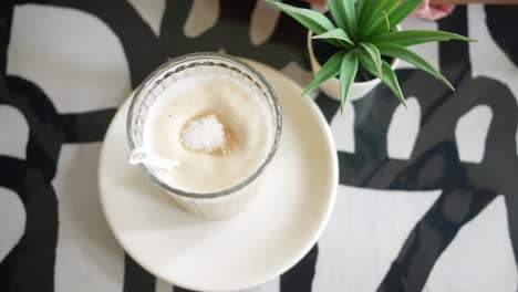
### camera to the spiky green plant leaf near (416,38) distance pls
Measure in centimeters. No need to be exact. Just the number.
45

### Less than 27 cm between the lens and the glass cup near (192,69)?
Nope.

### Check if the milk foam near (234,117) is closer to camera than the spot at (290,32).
Yep.

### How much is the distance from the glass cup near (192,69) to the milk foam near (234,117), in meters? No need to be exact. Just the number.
0.04

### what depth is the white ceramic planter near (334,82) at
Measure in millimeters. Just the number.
492

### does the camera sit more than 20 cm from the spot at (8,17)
Yep.

